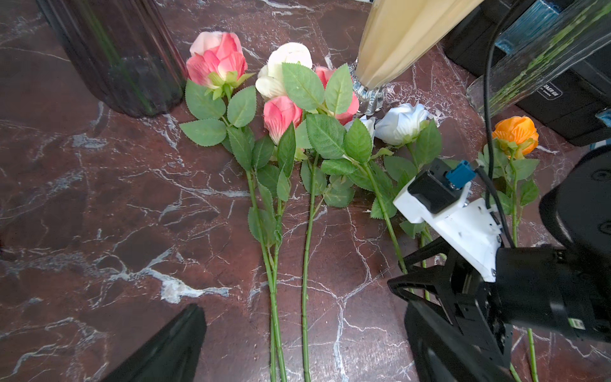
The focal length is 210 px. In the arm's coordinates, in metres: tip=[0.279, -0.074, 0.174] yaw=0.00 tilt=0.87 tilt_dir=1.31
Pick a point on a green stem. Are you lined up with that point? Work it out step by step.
Green stem: at (249, 175)
Where the gripper would land if lowered straight down: (263, 289)
Gap right in the picture: about -0.026 m
Gap up in the picture: about 0.123 m
Picture right, in the arm's axes = (cos(yaw), sin(yaw)) = (cos(0.00), sin(0.00)) = (1.000, 0.000)
Picture up, in the arm's axes = (-sin(yaw), cos(yaw)) = (0.000, 1.000)
Move = gap right * picture right + gap up * picture up = -0.026 * (1.000, 0.000) + 0.123 * (0.000, 1.000) = (-0.026, 0.123) m
Goal = tip + move = (0.279, -0.074) + (-0.026, 0.123) = (0.253, 0.049) m
Length of the move = sqrt((-0.026)^2 + 0.123^2) = 0.126 m
Lined up (within 0.02 m)? 0.126 >= 0.02, so no
